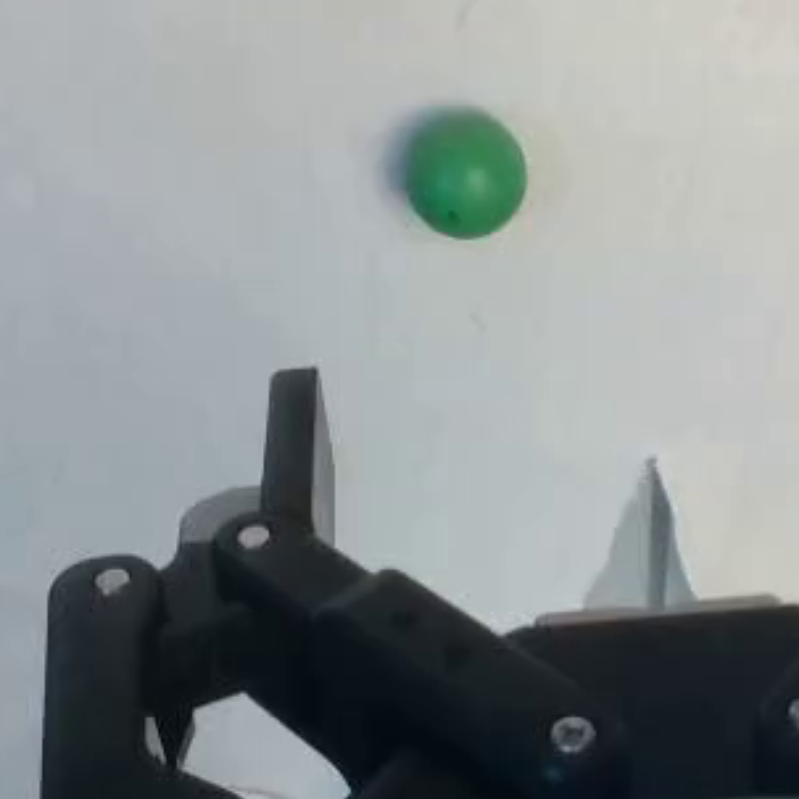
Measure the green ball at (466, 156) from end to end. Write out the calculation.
Physical size ~ 4.3 cm
Edge pixels: (466, 112), (466, 238)
Size in pixels = 238 - 112 = 126 px
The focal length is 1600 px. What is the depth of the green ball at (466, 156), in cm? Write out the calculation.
Distance = focal length * physical size / size in pixels = 1600 * 4.3 / 126 = 54.6 cm
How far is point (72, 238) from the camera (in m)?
0.618
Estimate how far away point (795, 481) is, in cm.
70.6
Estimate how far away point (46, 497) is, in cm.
71.7
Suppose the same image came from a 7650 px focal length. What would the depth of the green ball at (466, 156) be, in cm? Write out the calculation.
Distance = focal length * physical size / size in pixels = 7650 * 4.3 / 126 = 261.1 cm
